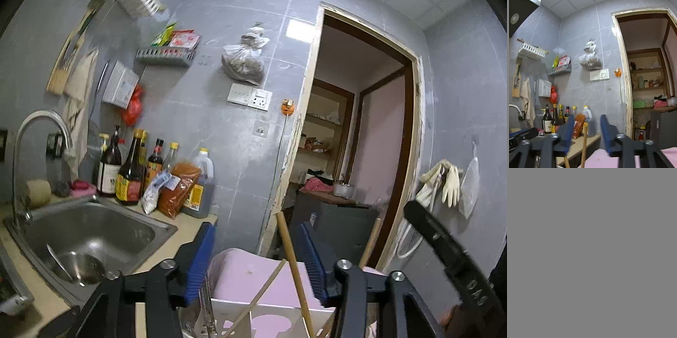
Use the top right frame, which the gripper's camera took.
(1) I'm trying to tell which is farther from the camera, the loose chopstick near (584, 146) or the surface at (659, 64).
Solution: The surface at (659, 64)
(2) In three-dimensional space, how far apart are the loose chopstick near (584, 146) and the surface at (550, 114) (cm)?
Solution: Approximately 81.3 cm
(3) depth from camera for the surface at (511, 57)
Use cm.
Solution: Approximately 59.6 cm
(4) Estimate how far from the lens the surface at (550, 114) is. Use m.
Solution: Approximately 0.828 m
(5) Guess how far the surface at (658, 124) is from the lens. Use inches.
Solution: Approximately 35.6 in
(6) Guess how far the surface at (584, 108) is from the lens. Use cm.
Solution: Approximately 77.3 cm
